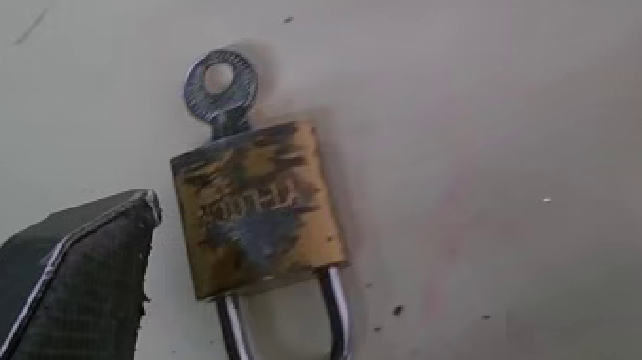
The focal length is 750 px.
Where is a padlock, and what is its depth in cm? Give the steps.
Pixel: (260, 222)
Opposite edges: (186, 246), (331, 210)
Span in pixels = √((331 − 186)² + (246 − 210)²) = 149 px
True span ≈ 2.3 cm
Distance = focal length × true span ÷ span in pixels = 750 × 2.3 ÷ 149 = 11.6 cm
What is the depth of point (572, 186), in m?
0.113
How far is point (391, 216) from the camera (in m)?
0.118
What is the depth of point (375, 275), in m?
0.115
